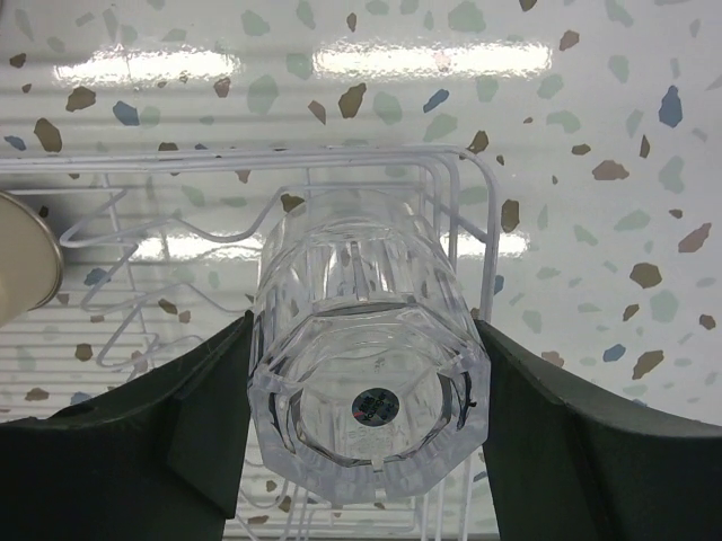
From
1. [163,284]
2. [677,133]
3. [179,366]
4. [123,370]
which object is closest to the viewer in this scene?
[179,366]

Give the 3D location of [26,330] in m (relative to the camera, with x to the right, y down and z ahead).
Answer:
(-0.237, 0.037, 0.302)

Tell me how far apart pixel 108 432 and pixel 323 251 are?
3.22 inches

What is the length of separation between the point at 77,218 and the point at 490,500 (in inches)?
14.14

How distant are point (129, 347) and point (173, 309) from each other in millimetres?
47

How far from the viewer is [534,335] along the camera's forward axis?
296 millimetres

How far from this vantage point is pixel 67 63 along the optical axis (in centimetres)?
24.0

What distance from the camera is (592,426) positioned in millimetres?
67

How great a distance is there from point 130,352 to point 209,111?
0.574 feet

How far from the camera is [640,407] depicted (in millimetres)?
76

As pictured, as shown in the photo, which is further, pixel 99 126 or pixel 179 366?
pixel 99 126

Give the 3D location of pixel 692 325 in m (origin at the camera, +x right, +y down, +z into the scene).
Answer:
(0.214, 0.032, 0.291)

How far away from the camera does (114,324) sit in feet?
0.982

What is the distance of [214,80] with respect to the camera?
0.242 meters

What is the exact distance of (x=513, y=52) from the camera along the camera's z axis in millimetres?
234

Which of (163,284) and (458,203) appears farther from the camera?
(163,284)

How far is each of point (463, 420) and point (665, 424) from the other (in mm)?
61

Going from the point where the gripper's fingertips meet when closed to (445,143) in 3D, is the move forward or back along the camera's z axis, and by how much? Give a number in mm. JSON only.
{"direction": "forward", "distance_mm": 103}

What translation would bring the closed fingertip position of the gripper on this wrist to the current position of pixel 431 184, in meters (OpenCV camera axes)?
(0.037, -0.072, 0.108)

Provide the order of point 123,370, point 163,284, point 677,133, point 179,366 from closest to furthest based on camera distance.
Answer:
1. point 179,366
2. point 677,133
3. point 163,284
4. point 123,370

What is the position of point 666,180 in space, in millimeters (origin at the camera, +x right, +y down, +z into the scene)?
(173, -57, 257)

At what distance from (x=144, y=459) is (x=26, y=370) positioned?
0.322 meters

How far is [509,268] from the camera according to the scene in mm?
279

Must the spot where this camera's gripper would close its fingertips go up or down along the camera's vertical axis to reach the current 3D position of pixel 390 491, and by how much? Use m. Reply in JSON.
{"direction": "down", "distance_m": 0.040}

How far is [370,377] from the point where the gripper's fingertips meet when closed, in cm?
3.5

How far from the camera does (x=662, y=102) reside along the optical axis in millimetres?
242

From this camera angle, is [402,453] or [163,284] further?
[163,284]
